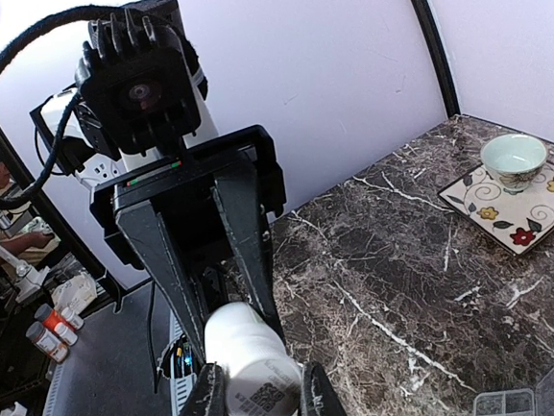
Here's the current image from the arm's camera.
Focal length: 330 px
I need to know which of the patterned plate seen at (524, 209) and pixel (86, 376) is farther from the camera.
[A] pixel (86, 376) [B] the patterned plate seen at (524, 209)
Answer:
A
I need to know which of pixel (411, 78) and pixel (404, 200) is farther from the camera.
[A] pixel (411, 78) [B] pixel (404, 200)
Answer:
A
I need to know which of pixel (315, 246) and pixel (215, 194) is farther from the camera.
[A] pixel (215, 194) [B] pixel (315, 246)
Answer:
B
